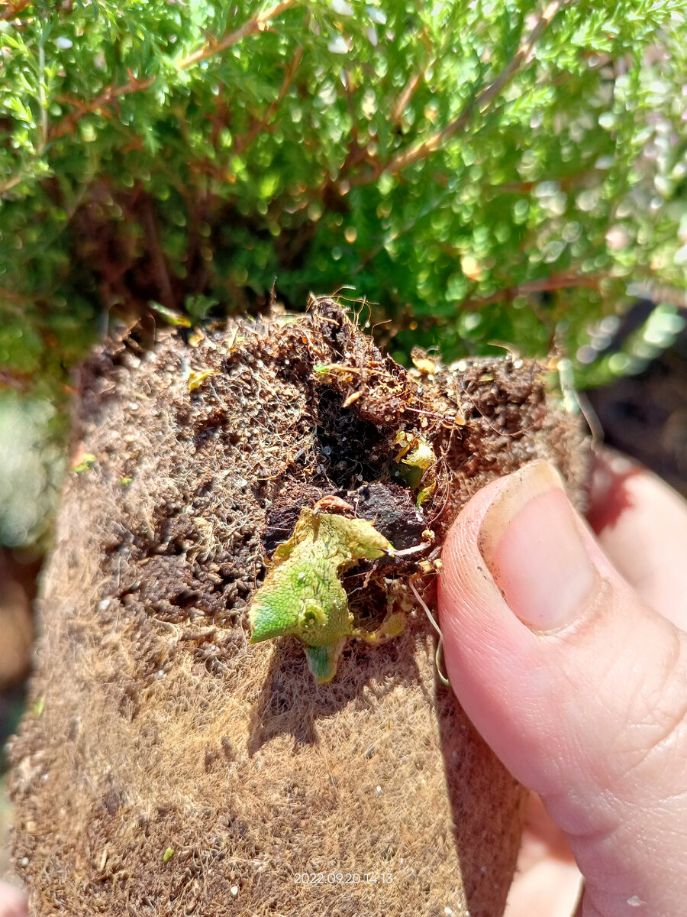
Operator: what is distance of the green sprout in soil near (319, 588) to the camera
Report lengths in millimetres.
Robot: 68 millimetres
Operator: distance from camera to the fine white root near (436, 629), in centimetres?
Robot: 8 centimetres
